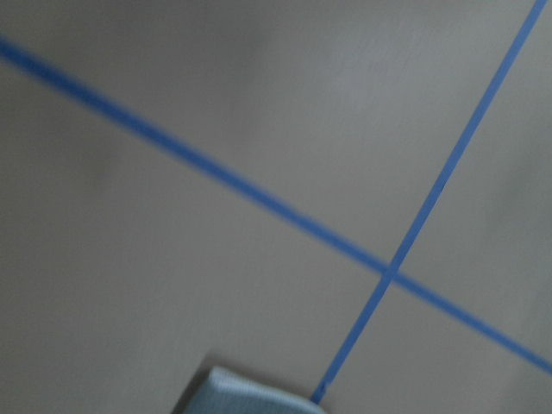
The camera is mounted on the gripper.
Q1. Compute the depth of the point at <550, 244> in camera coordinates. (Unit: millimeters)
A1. The point at <550, 244> sits about 372 mm away.

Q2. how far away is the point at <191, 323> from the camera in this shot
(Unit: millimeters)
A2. 264 mm or so.

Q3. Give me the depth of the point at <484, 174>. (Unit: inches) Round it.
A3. I'd say 13 in.

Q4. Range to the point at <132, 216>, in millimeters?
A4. It's 244 mm away.

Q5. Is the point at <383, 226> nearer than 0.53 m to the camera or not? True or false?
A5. True

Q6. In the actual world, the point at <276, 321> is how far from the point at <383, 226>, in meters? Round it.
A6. Around 0.11 m, point to point.

